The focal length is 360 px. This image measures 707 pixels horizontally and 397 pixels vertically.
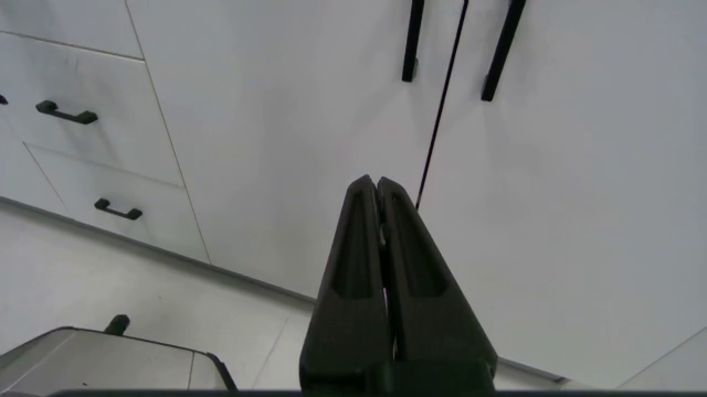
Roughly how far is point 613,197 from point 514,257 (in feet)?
0.455

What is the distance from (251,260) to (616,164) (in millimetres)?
586

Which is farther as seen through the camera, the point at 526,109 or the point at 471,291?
the point at 471,291

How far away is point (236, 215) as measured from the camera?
2.025 feet

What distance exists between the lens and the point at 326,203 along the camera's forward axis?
21.09 inches

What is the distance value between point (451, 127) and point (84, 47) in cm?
50.0

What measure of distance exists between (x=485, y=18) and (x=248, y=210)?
1.447 ft

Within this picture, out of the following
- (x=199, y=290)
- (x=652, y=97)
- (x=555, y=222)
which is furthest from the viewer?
(x=199, y=290)

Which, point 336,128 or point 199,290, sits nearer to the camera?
point 336,128

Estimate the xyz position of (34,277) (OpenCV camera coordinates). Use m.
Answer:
(-0.734, 0.173, 0.825)

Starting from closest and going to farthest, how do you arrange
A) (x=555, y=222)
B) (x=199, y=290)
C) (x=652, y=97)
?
1. (x=652, y=97)
2. (x=555, y=222)
3. (x=199, y=290)

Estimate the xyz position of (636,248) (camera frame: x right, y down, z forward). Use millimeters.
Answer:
(320, 53, 411)

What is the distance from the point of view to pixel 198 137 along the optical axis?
52.6cm

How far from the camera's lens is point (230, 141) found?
0.513 metres

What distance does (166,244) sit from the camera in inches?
29.80

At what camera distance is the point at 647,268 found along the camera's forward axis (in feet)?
1.389

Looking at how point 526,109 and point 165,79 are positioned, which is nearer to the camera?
point 526,109

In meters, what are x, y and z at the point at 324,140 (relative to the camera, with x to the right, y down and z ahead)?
(-0.039, -0.078, 0.464)

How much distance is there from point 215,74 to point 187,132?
0.407ft

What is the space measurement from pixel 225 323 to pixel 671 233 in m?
0.752

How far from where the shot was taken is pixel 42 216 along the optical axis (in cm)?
95.8

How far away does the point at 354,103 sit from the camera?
1.376ft

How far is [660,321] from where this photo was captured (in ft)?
1.538
